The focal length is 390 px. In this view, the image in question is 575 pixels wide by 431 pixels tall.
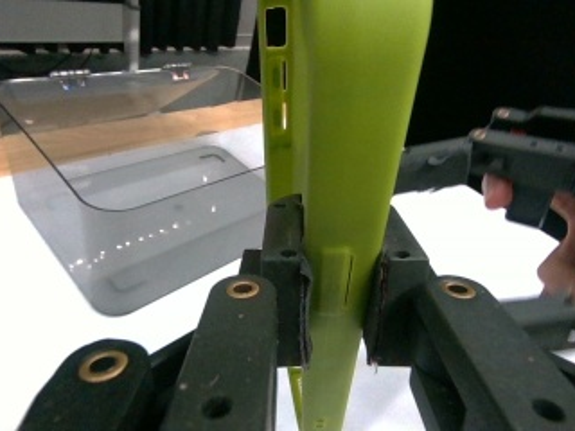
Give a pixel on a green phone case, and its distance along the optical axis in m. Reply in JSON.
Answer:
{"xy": [345, 135], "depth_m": 0.061}

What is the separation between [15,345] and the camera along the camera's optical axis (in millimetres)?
237

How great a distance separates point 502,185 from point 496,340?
14.4 cm

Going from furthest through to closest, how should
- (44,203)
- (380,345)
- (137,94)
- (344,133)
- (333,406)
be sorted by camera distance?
(137,94) → (44,203) → (333,406) → (380,345) → (344,133)

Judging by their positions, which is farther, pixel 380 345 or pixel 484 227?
pixel 484 227

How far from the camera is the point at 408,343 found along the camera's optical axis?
3.07 inches

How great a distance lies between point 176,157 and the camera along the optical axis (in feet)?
1.434

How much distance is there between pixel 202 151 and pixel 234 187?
0.676 feet

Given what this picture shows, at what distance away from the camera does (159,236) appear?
0.801 feet

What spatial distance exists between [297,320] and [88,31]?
5.928 feet

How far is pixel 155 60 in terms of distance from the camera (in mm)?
2100

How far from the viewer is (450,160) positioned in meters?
0.181

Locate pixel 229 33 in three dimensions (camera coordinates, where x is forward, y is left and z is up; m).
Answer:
(2.321, 0.348, 1.092)

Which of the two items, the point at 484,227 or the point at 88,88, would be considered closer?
the point at 88,88

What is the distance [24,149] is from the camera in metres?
0.255

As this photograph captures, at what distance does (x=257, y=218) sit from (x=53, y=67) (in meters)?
1.949

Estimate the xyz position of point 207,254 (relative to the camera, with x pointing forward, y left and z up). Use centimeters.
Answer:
(29.9, 6.1, -3.0)

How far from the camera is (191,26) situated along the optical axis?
6.977ft
